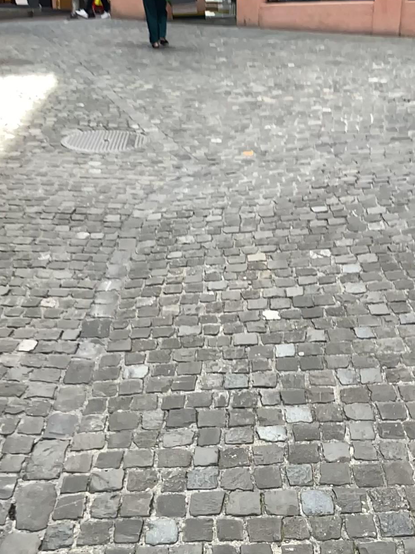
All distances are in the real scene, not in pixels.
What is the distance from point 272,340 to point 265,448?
685 millimetres

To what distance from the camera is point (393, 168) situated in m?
4.60

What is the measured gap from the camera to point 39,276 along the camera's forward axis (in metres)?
3.56

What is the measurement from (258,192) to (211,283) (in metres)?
1.23

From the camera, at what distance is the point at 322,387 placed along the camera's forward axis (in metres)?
2.55

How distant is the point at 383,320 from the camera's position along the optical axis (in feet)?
9.70

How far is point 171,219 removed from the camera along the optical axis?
420cm

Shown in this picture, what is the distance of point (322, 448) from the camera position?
224cm

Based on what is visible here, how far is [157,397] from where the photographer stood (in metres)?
2.58

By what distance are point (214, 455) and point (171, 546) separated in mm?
390

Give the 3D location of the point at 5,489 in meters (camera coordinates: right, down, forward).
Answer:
(-0.61, 0.64, 2.17)

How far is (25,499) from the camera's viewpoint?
6.99ft

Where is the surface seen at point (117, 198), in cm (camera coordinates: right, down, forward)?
(-57, -49, 454)

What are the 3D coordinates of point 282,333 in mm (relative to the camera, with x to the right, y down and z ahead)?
(307, 232, 2931)

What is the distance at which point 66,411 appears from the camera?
2532mm
